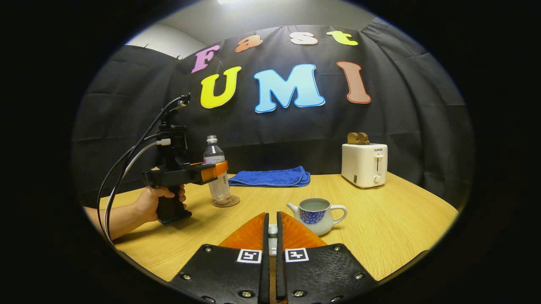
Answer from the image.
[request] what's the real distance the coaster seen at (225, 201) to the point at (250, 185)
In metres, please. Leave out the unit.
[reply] 0.165
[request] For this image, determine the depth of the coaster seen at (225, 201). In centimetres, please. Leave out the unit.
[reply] 36.6
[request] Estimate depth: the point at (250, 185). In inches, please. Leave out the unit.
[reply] 20.5
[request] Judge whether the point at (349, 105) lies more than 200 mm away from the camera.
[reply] yes
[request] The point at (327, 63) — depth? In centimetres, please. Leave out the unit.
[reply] 53.3
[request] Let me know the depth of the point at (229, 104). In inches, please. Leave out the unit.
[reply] 26.5
